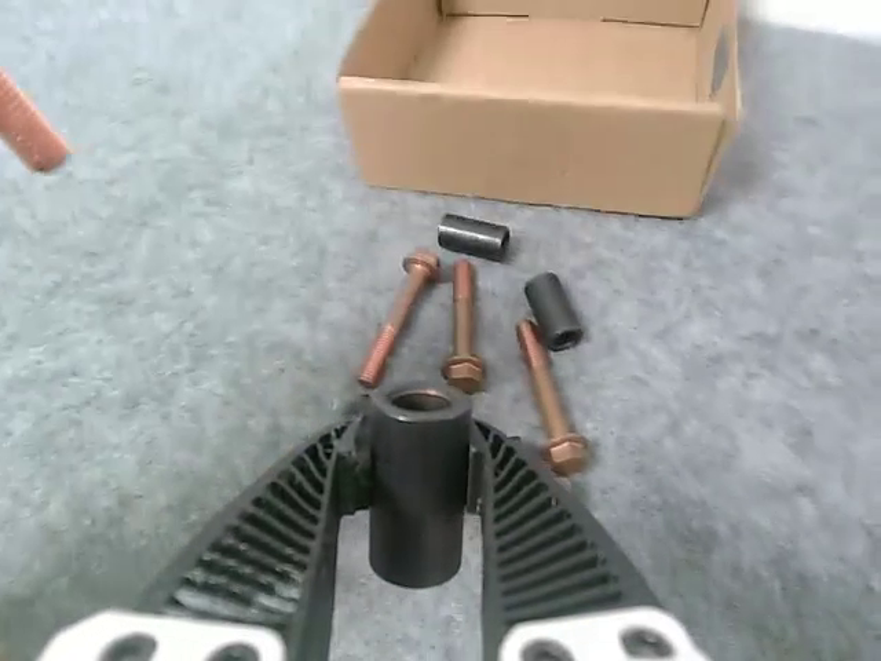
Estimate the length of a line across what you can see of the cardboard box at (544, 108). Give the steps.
Actual size ≈ 18.7 cm
Endpoints: (342, 108), (739, 108)
Apparent size = 739 − 342 = 397 px
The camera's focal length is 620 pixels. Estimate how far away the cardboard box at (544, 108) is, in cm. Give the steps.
Distance = focal length × actual size / apparent size = 620 × 18.7 / 397 = 29.2 cm
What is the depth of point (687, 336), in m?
0.289
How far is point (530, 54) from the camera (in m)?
0.423
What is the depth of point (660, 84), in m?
0.395
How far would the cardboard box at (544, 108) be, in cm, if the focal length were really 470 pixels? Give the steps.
Distance = focal length × actual size / apparent size = 470 × 18.7 / 397 = 22.1 cm
